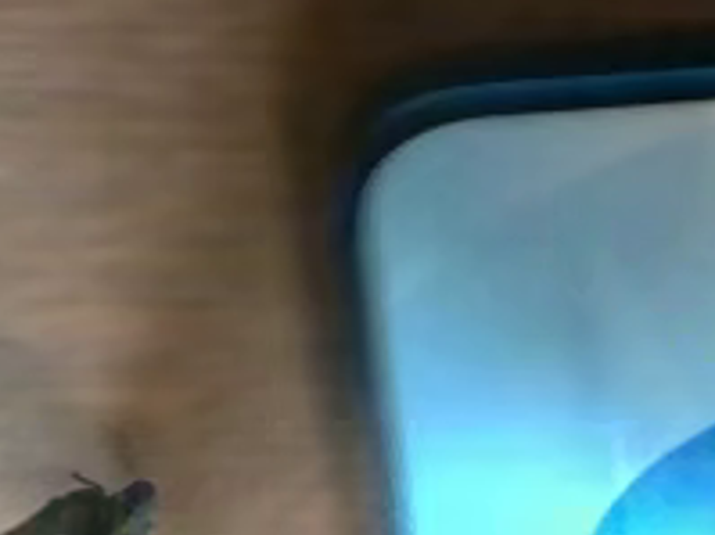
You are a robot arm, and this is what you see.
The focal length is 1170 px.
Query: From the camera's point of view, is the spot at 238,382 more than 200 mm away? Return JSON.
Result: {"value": false}
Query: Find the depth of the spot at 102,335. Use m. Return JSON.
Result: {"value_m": 0.097}
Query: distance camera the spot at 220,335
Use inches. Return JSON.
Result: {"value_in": 3.8}
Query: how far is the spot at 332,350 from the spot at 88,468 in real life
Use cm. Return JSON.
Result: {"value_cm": 2.5}
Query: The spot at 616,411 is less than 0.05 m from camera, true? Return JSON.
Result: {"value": false}
